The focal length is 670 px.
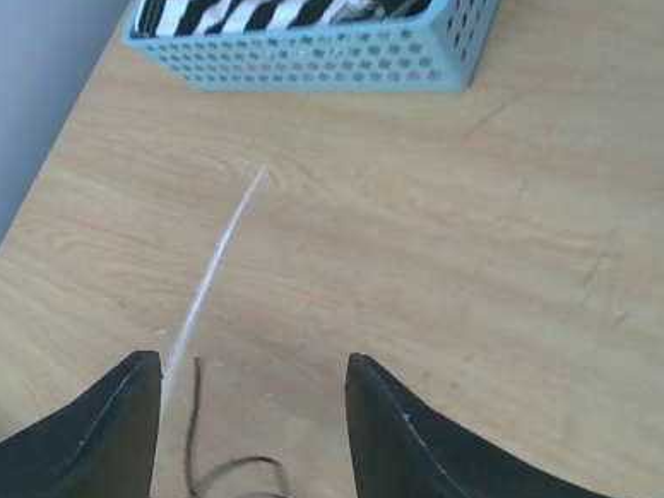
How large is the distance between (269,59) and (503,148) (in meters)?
0.184

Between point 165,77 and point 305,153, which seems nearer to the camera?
point 305,153

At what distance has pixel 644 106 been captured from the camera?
396 mm

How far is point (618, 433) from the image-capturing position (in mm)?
334

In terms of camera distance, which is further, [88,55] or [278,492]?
[88,55]

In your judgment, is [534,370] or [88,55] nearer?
[534,370]

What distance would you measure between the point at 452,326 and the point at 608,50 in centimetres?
18.9

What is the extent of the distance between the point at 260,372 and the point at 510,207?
0.634ft

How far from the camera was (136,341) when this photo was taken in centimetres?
52.8

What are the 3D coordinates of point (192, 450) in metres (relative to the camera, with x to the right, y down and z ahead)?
(-0.098, 0.141, 0.457)

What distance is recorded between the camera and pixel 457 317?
400 millimetres

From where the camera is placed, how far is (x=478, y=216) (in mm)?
420

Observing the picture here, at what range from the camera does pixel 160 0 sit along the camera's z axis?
1.786 ft

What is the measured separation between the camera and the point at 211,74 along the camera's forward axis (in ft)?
1.835

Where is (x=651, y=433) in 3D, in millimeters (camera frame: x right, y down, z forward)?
(152, 88, 328)

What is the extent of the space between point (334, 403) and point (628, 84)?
0.254 meters

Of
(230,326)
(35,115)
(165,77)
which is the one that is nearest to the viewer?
(230,326)

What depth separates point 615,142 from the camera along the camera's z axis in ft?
1.299

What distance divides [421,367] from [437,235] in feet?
0.277

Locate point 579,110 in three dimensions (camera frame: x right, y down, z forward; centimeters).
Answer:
(14.5, -8.1, 41.5)

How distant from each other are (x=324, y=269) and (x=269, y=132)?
0.141 meters

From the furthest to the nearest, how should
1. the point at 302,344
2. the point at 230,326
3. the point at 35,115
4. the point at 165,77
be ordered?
the point at 35,115 > the point at 165,77 > the point at 230,326 > the point at 302,344

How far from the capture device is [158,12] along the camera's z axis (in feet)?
1.772
